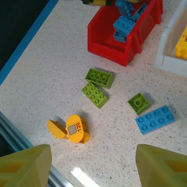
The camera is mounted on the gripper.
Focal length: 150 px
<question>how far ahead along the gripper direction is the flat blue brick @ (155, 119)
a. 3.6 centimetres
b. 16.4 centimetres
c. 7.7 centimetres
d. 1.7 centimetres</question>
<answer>b</answer>
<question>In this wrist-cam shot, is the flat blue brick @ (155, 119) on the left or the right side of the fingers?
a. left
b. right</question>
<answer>b</answer>
